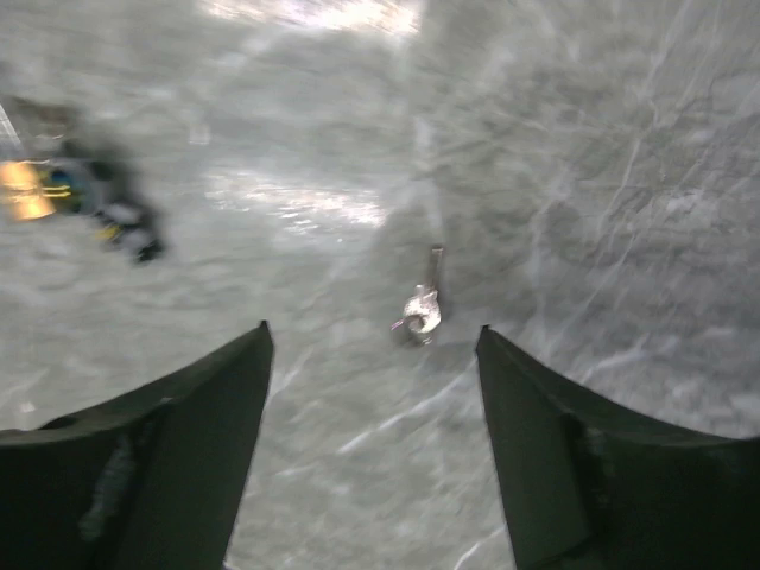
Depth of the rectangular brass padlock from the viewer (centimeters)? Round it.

22 centimetres

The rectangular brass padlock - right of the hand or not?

no

